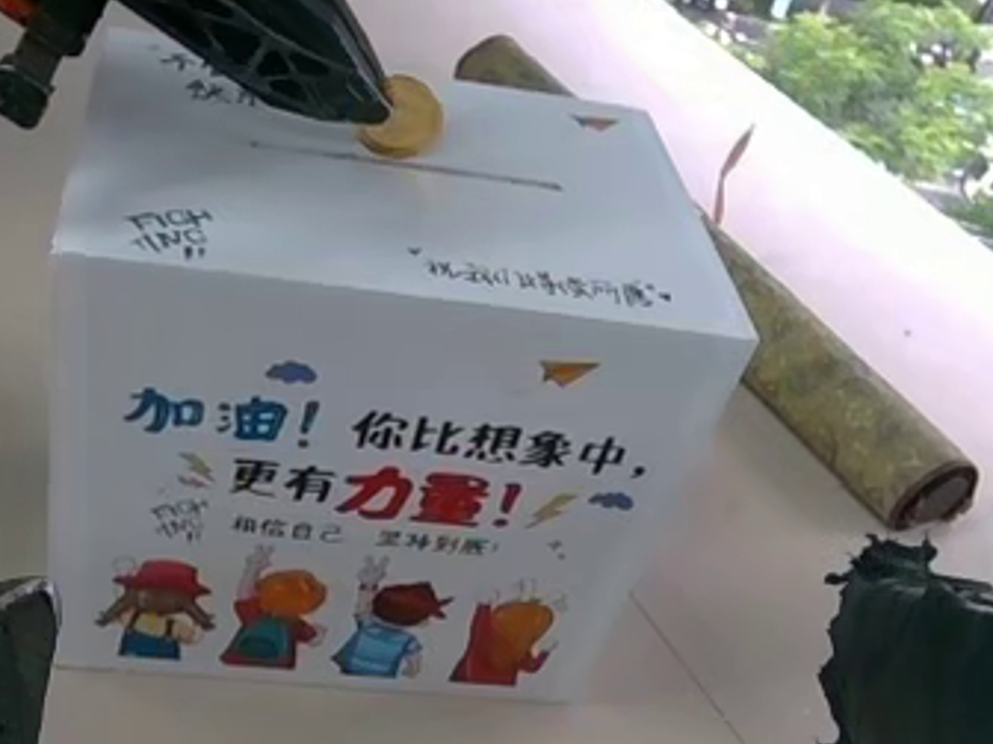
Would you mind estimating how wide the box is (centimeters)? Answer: approx. 17.4 cm
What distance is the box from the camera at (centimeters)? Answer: approx. 30.2 cm
